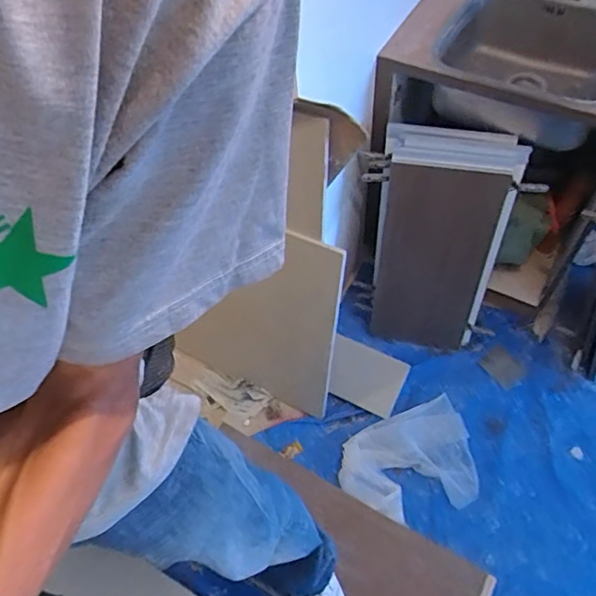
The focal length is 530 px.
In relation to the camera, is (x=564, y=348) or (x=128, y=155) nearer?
(x=128, y=155)

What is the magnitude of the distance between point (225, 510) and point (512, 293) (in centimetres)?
168.1

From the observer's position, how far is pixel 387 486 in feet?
5.50

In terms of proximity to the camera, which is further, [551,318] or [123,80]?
[551,318]

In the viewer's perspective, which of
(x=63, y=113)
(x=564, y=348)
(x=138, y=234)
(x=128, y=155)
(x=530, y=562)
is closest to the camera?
(x=63, y=113)

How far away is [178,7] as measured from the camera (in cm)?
16.4

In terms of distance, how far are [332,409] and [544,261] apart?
3.105 ft

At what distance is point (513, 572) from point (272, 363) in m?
0.94

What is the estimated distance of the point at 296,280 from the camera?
4.758 ft

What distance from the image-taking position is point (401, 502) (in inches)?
65.41

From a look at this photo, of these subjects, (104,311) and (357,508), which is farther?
(357,508)

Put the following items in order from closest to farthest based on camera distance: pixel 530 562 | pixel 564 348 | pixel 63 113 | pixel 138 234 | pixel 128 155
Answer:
pixel 63 113 → pixel 128 155 → pixel 138 234 → pixel 530 562 → pixel 564 348

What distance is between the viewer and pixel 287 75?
9.07 inches

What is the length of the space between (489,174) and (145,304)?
1.45 meters

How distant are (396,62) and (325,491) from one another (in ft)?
3.81

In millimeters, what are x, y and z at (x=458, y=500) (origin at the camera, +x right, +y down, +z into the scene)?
(500, 633, 1654)

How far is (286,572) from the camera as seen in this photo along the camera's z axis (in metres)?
1.01

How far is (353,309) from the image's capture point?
199.2 centimetres

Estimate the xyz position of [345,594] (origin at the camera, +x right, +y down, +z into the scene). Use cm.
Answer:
(10.0, 63.1, 112.8)

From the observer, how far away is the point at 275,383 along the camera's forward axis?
1.65 meters

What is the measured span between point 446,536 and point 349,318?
806 mm

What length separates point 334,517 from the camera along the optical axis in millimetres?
1242

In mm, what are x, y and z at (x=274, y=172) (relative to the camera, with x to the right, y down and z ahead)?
(-12, -63, 265)
